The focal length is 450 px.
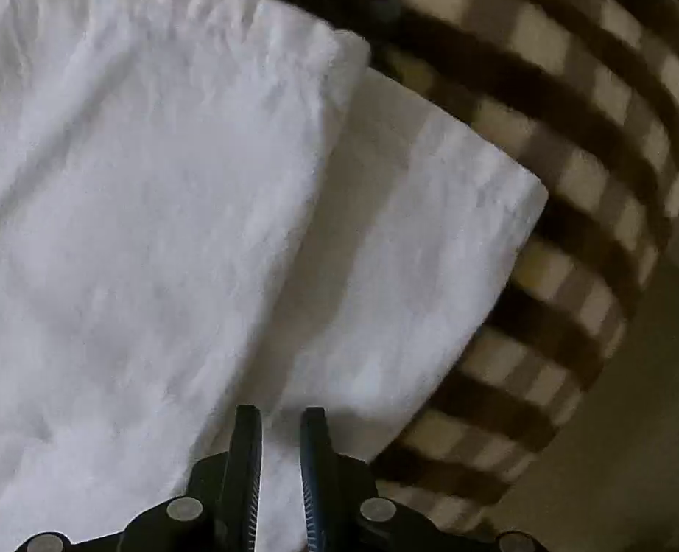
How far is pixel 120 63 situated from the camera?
0.093m

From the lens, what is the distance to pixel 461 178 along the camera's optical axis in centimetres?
9.9

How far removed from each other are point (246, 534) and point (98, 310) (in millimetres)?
73

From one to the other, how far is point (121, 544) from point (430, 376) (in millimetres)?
82

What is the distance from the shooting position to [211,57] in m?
0.094

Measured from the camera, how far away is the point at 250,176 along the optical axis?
0.097 meters

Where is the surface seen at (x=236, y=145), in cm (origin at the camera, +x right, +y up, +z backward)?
(-2.3, 3.0, -9.6)

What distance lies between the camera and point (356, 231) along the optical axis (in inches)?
4.07

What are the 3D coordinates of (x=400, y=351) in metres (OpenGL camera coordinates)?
(0.015, -0.018, -0.109)

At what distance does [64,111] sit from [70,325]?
0.195 ft

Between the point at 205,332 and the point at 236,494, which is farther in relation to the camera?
the point at 205,332

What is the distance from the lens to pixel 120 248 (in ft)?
0.337

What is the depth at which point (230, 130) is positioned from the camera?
0.315ft

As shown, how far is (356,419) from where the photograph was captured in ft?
0.367

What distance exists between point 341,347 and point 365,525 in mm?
50

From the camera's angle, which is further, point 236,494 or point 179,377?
point 179,377

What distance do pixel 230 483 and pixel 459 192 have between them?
79 millimetres

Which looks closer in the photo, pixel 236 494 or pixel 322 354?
pixel 236 494

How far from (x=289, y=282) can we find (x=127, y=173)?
4.9 centimetres

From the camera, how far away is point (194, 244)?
101 millimetres

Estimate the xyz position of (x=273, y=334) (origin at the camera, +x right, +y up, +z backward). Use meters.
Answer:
(-0.016, -0.015, -0.110)
